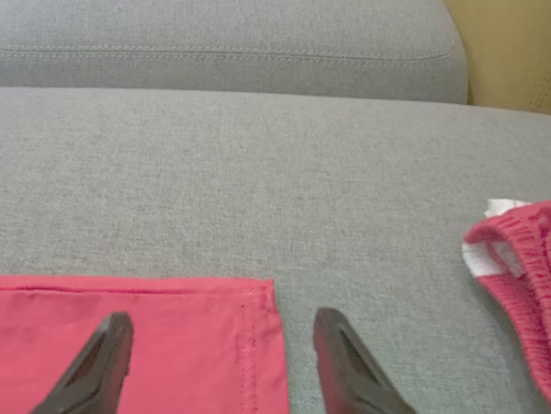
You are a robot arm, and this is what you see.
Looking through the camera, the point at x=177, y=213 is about 229 mm away.
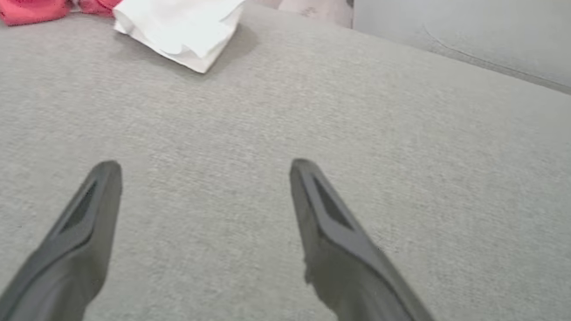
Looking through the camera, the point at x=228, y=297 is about 195 mm away.
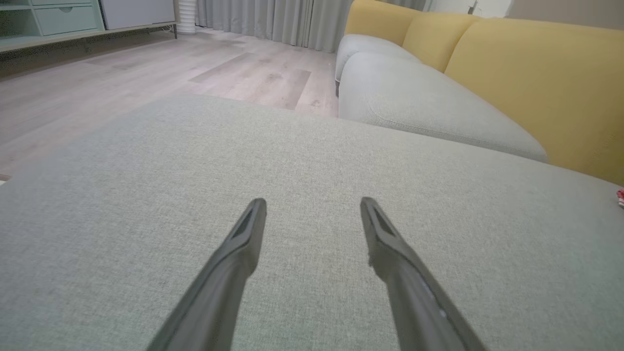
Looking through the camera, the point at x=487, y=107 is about 794 mm away.
